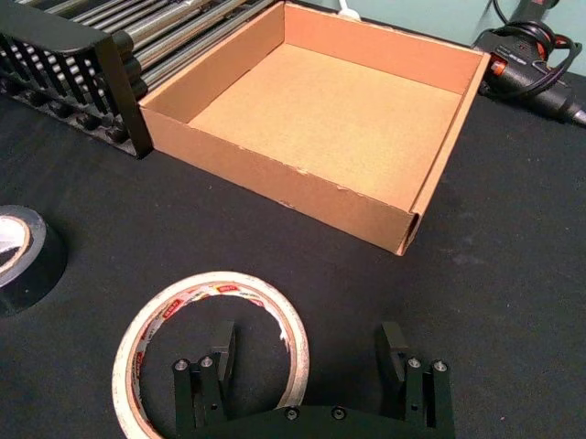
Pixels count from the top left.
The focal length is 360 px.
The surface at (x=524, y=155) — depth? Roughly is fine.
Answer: Approx. 0.28 m.
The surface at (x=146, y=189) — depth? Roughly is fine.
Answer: Approx. 0.25 m.
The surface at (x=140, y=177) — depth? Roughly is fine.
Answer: Approx. 0.26 m.
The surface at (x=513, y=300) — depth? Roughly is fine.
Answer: Approx. 0.20 m.
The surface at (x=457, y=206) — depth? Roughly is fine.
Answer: Approx. 0.24 m.
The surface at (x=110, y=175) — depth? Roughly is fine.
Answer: Approx. 0.26 m.
